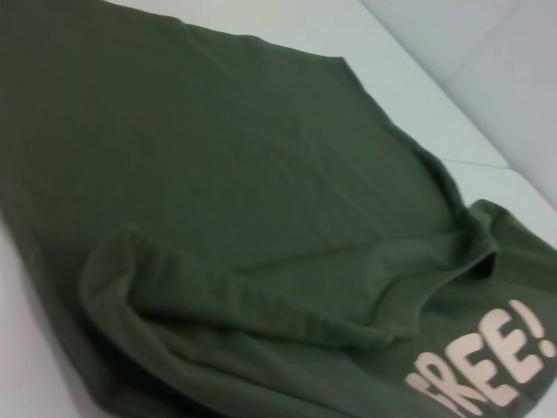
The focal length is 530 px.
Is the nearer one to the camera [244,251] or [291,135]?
[244,251]

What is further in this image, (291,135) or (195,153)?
(291,135)

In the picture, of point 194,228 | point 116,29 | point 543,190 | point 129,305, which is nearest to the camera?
point 129,305

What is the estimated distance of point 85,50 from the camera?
1.307ft

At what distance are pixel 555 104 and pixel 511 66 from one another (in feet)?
0.317

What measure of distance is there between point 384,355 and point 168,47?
1.047ft

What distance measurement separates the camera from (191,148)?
1.271 feet

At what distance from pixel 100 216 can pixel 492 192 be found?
0.572 metres

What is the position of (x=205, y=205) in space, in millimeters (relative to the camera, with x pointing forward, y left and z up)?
(350, 44, 4)

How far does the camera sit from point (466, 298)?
44.9cm

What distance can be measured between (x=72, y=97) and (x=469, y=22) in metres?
0.782

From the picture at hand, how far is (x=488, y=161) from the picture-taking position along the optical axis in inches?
31.74

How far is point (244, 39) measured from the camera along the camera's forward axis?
587 mm

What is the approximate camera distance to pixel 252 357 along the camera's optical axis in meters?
0.278

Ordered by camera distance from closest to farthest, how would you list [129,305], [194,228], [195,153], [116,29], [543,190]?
1. [129,305]
2. [194,228]
3. [195,153]
4. [116,29]
5. [543,190]

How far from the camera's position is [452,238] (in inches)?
20.21

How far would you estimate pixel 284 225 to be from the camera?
0.385m

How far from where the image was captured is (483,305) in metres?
0.455

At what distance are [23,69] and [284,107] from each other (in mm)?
251

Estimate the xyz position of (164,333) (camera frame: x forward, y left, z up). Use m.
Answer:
(0.259, 0.052, -0.059)

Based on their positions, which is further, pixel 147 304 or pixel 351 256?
pixel 351 256

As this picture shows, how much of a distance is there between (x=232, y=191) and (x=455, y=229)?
0.909 feet

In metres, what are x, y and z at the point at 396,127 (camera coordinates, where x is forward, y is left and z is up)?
(0.665, -0.155, 0.106)
